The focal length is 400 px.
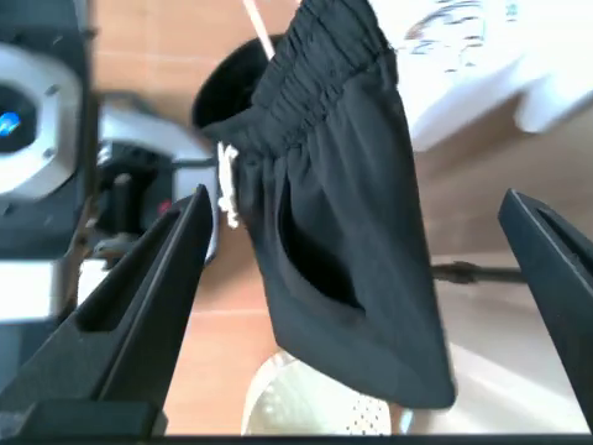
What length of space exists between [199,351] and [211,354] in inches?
1.58

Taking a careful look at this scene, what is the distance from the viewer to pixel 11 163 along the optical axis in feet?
1.275

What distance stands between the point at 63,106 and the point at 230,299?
0.990 metres

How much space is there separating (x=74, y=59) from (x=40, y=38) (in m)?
0.035

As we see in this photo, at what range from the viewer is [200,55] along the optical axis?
1286 mm

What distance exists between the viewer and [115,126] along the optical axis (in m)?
1.008

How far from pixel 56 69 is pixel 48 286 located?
0.211 metres

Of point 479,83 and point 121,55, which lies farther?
point 121,55

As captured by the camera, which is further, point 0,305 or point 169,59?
point 169,59

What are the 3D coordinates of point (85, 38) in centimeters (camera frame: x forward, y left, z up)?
(42.2, 21.6, 18.9)

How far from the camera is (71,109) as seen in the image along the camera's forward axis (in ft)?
1.344

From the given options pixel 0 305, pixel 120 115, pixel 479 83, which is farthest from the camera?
pixel 120 115

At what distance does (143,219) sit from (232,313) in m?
0.459

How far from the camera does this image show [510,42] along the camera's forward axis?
1.898ft

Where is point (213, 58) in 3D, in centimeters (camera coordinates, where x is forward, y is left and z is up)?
(129.6, 26.7, 52.5)

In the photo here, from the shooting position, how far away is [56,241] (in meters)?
0.399

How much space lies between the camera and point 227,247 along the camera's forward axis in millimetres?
1314

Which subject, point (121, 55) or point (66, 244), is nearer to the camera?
point (66, 244)

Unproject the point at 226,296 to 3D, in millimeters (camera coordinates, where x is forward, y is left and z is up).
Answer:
(1322, 227, -240)

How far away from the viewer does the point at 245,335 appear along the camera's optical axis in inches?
52.36

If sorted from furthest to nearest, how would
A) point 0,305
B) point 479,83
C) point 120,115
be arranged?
1. point 120,115
2. point 479,83
3. point 0,305

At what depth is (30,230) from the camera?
0.397 meters

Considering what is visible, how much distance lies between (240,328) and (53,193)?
39.19 inches
